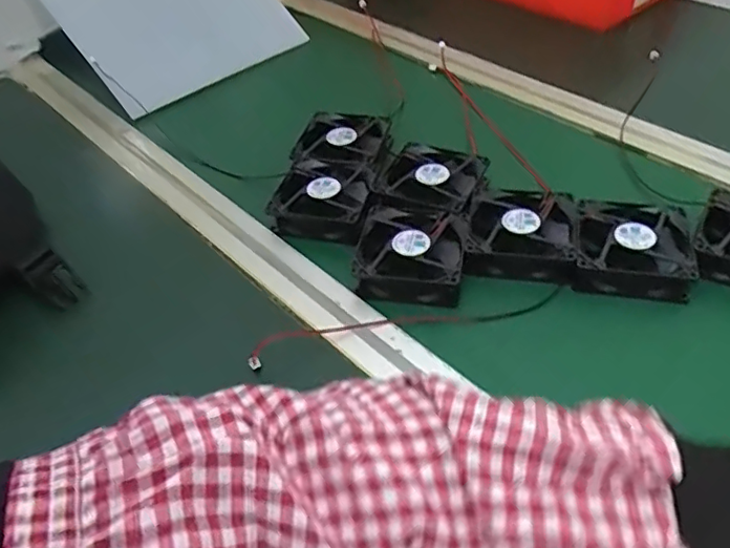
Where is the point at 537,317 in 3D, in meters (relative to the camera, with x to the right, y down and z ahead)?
(0.125, 0.031, 0.449)

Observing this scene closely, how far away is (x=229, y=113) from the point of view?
0.838 meters

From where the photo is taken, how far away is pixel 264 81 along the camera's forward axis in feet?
2.732

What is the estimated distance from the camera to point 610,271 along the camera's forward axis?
0.438 metres

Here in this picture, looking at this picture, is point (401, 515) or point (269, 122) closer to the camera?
point (401, 515)

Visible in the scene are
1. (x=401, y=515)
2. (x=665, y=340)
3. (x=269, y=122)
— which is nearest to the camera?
(x=401, y=515)

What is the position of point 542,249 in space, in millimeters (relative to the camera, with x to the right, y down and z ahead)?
(133, -18, 465)

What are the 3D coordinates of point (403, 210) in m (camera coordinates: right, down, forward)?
(0.031, -0.051, 0.501)

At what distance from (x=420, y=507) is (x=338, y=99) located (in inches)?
35.54

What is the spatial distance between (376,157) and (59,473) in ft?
1.361

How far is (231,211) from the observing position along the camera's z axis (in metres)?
0.737

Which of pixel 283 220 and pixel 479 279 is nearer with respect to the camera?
pixel 479 279

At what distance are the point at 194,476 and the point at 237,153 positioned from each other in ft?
2.701

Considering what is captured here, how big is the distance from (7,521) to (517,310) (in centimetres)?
34.5

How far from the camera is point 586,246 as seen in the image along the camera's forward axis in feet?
1.498

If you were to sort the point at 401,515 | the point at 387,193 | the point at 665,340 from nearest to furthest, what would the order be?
the point at 401,515 → the point at 665,340 → the point at 387,193

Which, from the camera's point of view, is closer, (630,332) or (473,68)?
(630,332)

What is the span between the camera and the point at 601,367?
0.458m

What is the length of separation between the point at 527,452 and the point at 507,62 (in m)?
0.667

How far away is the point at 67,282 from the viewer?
0.477 m

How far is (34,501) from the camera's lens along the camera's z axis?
19.1 cm

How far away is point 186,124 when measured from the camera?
2.592ft
